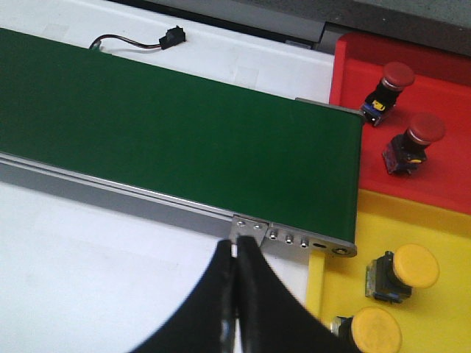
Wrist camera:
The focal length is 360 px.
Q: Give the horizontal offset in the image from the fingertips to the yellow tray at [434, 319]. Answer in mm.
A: Roughly 193 mm to the right.
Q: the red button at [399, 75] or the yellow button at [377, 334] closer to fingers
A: Go with the yellow button.
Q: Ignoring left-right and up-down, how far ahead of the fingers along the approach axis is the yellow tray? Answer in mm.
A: Roughly 187 mm.
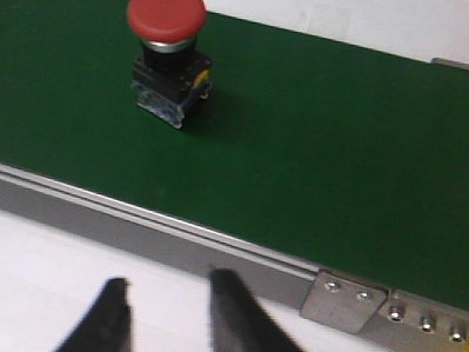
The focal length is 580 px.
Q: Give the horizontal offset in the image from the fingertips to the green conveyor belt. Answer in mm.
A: Roughly 117 mm to the right.
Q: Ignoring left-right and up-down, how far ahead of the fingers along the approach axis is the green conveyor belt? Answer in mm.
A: Roughly 192 mm.
